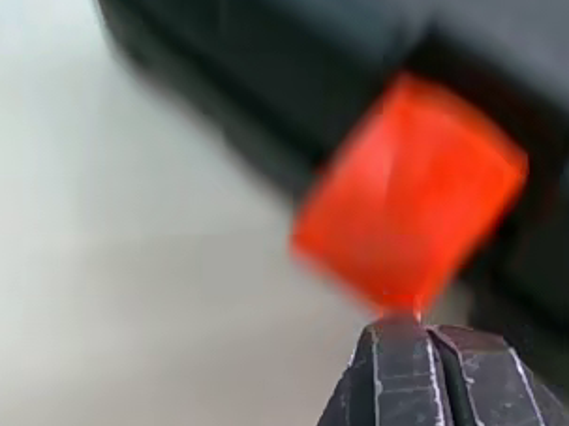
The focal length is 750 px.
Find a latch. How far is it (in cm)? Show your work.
Pixel: (406, 194)
Endpoints: (342, 146), (474, 249)
Apparent size = sqrt((474 - 342)**2 + (249 - 146)**2) = 167 px
Actual size ~ 2.9 cm
Distance = focal length * actual size / apparent size = 750 * 2.9 / 167 = 13.0 cm
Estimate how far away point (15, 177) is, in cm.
18.4
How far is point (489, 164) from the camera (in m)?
0.122
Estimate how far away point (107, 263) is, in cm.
17.5
